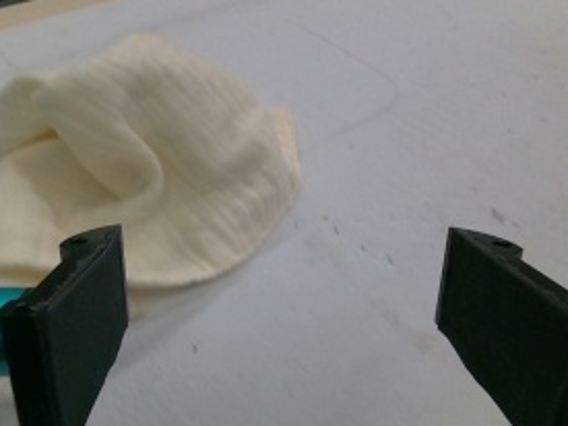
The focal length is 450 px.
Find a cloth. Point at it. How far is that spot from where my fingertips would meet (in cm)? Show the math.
Where the fingertips would meet: at (278, 261), depth ~ 11.4 cm
Cloth: at (135, 141), depth ~ 19.3 cm
Ahead = object depth - fingertip depth = 19.3 - 11.4 = 7.9 cm
Right of the fingertips ~ -5.5 cm
Down from the fingertips ~ -4.6 cm
Total distance = sqrt(ahead**2 + right**2 + down**2) = sqrt(7.9**2 + (-5.5)**2 + (-4.6)**2) = 10.7 cm
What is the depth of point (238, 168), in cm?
21.6
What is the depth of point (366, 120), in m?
0.293
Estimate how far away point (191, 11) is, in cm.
38.1
